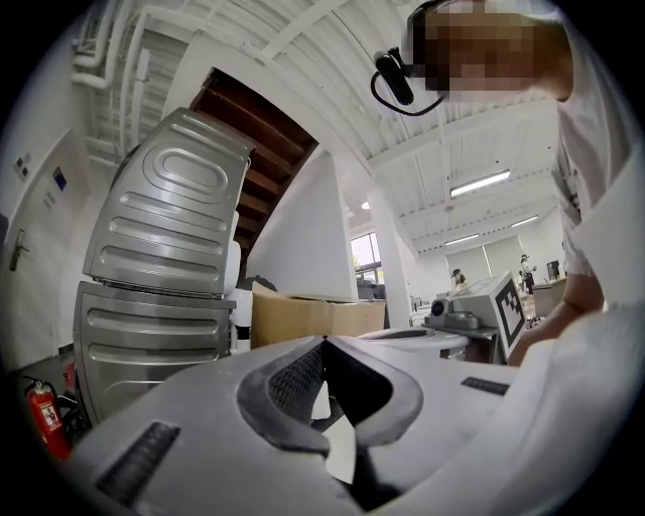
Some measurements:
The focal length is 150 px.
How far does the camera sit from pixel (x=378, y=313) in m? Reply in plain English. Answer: Maybe 0.71 metres.
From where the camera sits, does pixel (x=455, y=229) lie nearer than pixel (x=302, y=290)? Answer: No
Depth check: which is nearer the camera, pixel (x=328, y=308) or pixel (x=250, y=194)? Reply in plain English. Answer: The nearer one is pixel (x=328, y=308).
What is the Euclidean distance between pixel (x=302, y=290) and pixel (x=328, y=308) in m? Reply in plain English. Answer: Estimated: 0.92 metres.
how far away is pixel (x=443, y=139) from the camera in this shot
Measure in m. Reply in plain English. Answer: The depth is 1.23 metres.
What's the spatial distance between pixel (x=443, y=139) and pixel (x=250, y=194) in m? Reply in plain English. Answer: Looks like 2.43 metres.
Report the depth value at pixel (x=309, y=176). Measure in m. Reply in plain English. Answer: Pixel (x=309, y=176) sits about 1.69 metres away.
